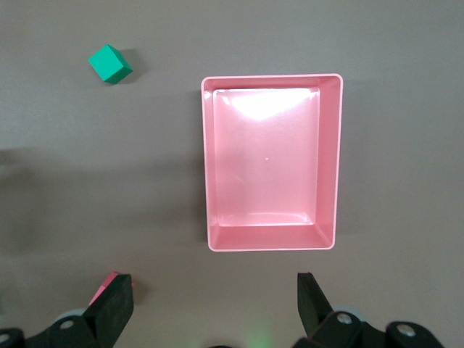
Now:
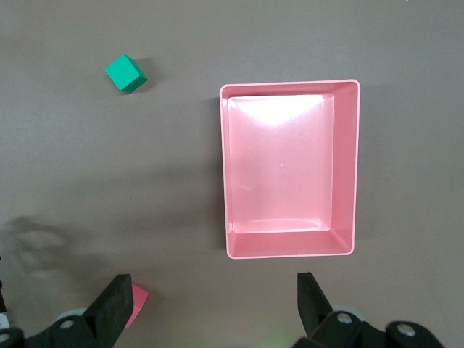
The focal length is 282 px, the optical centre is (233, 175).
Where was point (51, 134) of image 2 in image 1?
[36, 124]
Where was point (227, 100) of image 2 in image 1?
[211, 93]
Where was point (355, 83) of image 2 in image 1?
[338, 78]
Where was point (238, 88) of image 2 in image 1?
[222, 81]
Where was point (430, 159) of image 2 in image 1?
[415, 155]
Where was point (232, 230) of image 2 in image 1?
[216, 224]
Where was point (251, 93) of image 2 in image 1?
[236, 86]
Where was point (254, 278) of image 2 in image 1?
[238, 271]
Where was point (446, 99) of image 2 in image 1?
[433, 95]
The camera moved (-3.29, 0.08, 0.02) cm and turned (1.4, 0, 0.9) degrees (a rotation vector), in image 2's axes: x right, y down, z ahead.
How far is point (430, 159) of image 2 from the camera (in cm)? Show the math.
Same point in image 1: (415, 155)
Lens distortion: small
Corrected for the turn = (415, 155) rotated by (-1.4, 0, -0.9) degrees = (414, 159)
Shift in x = 414 - 430 = -16 px
Pixels from centre = 414 - 233 = 181 px
Depth = (focal length × move right - pixels from centre × move ahead) / shift = (282 × (-3.29) - 181 × 0.02) / (-16) = (-927.78 - 3.62) / (-16) = -931.4 / (-16) = 58.2 cm
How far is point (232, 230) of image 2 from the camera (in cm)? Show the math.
Same point in image 1: (216, 224)
Lens distortion: small
Corrected for the turn = (216, 224) rotated by (-1.4, 0, -0.9) degrees = (217, 231)
Shift in x = 217 - 232 = -15 px
Pixels from centre = 217 - 233 = -16 px
Depth = (focal length × move right - pixels from centre × move ahead) / shift = (282 × (-3.29) - (-16) × 0.02) / (-15) = (-927.78 - (-0.32)) / (-15) = -927.46 / (-15) = 61.8 cm
